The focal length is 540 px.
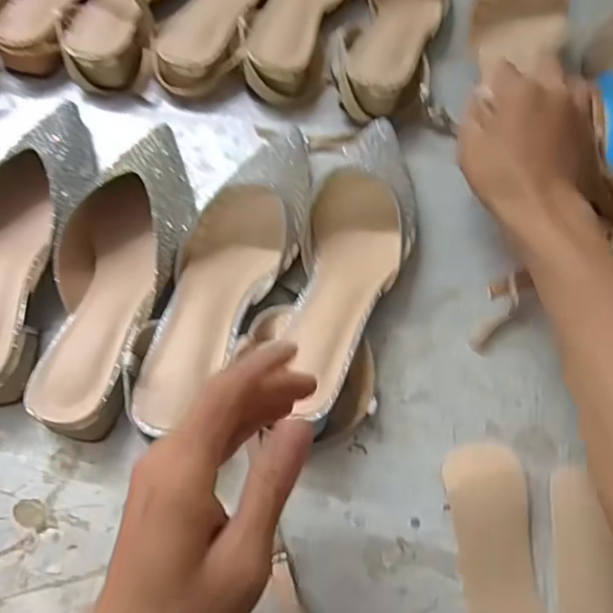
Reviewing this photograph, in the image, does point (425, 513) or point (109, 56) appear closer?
point (425, 513)

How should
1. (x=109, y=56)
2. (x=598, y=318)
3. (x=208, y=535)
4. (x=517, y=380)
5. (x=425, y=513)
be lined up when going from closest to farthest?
(x=208, y=535)
(x=598, y=318)
(x=425, y=513)
(x=517, y=380)
(x=109, y=56)

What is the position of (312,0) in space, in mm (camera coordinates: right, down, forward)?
(6, -289, 513)

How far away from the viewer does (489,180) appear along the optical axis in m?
0.366

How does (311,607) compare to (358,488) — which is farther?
(358,488)

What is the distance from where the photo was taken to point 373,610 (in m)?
0.319

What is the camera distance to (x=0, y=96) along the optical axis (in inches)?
19.69

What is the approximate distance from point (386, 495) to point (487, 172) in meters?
0.228

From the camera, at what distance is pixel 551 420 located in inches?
14.61

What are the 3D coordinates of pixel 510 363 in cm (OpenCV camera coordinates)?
(14.9, 4.2, 39.0)

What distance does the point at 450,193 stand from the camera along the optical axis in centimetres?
43.7

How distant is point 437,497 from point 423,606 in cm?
6.4

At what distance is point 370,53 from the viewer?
0.457 meters

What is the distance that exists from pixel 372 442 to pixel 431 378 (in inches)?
2.48

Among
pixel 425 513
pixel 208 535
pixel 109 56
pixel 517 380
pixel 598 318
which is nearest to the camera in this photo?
pixel 208 535

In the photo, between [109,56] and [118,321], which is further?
[109,56]

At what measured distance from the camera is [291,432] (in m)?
0.223

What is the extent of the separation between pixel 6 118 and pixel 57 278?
0.219 m

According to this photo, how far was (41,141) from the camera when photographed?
16.42 inches

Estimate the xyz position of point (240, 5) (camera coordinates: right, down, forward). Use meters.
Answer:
(-0.063, -0.284, 0.511)

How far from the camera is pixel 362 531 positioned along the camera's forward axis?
1.111ft

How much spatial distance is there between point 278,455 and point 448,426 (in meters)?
0.189

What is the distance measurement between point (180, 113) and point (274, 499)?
1.263 feet
